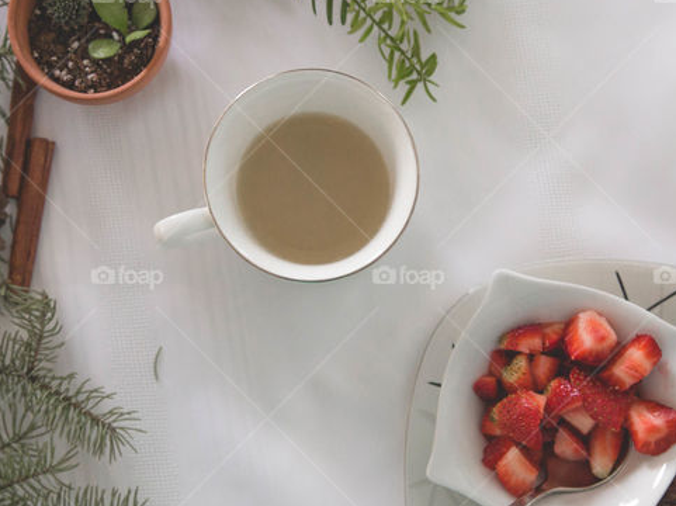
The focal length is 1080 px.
Give an estimate of the distance between the white square bowl at 467,411 and the white teacup at 271,111. Roughly is fine. Tell me briefly. About 6 in apart.
What's the camera depth reading for the white square bowl at 467,411? Roughly is fine. Tell me briefly. Around 18 in.
Could you estimate how far point 481,97 is from the camera? Roughly is fine. Tell me briefly. About 20 in.
What's the spatial distance between point 640,284 and point 610,425? Roughly is fine. Tell me briefly. 3 in
